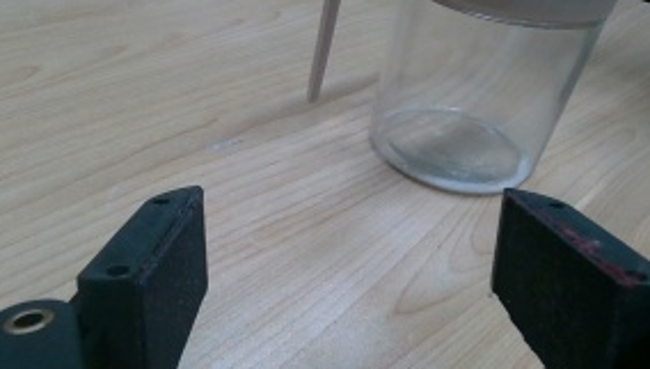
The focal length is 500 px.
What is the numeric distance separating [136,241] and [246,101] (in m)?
0.185

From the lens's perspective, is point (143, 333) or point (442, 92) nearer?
point (143, 333)

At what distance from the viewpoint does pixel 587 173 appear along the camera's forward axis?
242 millimetres

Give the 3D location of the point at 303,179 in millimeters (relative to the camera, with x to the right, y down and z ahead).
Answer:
(-9, -2, 210)

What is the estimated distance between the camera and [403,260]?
181 mm

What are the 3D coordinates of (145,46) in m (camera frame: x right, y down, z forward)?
(-0.105, -0.080, 0.287)

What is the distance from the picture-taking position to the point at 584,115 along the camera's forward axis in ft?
0.948

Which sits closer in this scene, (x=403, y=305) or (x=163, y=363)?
(x=163, y=363)

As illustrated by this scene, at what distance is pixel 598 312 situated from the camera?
0.236ft

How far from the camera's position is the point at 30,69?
0.824ft

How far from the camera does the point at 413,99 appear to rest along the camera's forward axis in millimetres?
202

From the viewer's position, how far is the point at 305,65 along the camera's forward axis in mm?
294

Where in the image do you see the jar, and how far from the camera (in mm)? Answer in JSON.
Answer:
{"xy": [477, 67], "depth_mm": 183}

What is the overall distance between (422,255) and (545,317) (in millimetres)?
99

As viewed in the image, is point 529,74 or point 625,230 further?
point 625,230

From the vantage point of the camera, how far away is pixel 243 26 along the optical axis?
328 millimetres

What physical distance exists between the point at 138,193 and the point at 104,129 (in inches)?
1.93

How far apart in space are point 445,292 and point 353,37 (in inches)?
8.41
